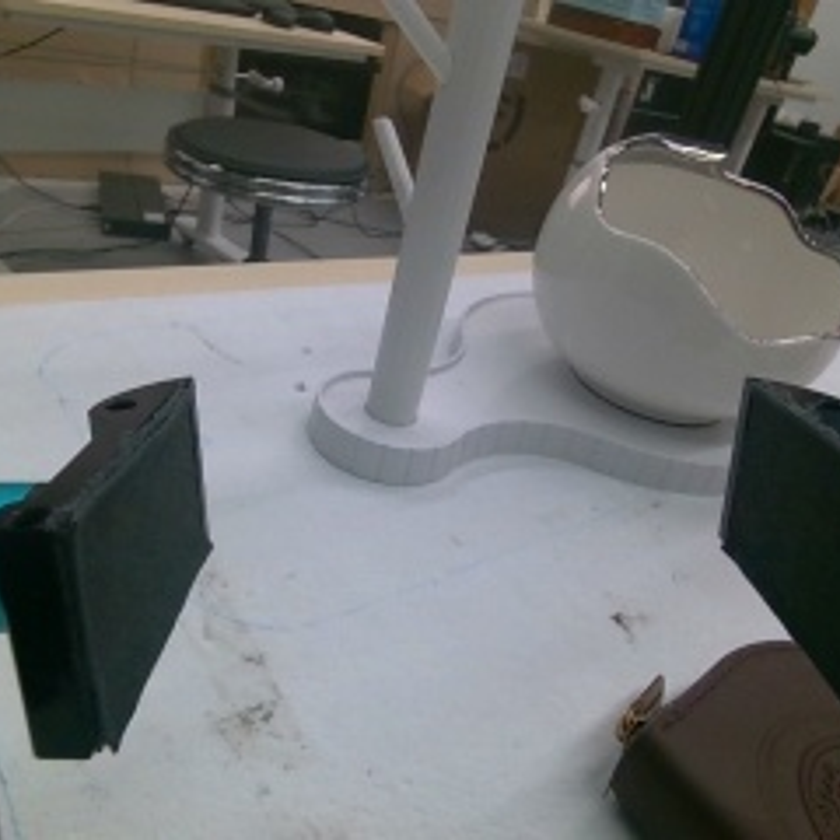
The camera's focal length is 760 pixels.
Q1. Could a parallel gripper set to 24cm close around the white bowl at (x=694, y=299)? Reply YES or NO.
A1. YES

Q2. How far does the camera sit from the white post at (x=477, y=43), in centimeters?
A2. ~22.5cm

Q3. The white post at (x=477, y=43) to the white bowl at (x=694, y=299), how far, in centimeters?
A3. ~12.2cm

